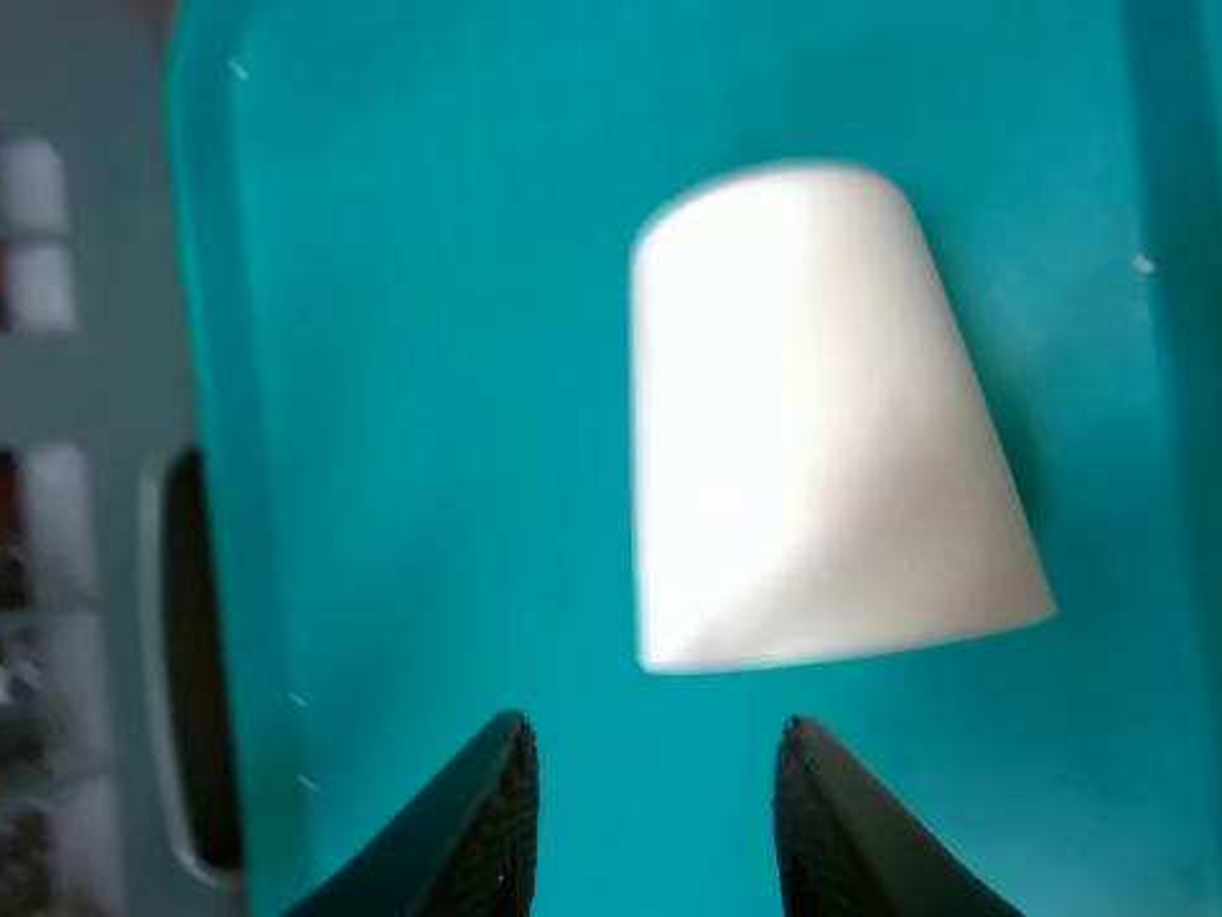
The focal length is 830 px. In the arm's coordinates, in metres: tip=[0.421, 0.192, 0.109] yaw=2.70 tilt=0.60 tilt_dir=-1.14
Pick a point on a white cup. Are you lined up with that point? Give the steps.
White cup: pixel (838, 543)
Where the gripper would land if lowered vertically: (801, 640)
Gap right in the picture ≈ 0.005 m
Gap up in the picture ≈ 0.017 m
Picture right, in the arm's axes = (cos(yaw), sin(yaw)) = (cos(2.70), sin(2.70)) = (-0.904, 0.427)
Picture up, in the arm's axes = (-sin(yaw), cos(yaw)) = (-0.427, -0.904)
Move = gap right × picture right + gap up × picture up = 0.005 × (-0.904, 0.427) + 0.017 × (-0.427, -0.904) = (-0.012, -0.013) m
Goal = tip + move = (0.421, 0.192) + (-0.012, -0.013) = (0.409, 0.179) m
Distance to move = √((-0.012)² + (-0.013)²) = 0.018 m
Lined up (within 0.02 m)? 0.018 < 0.02, so yes
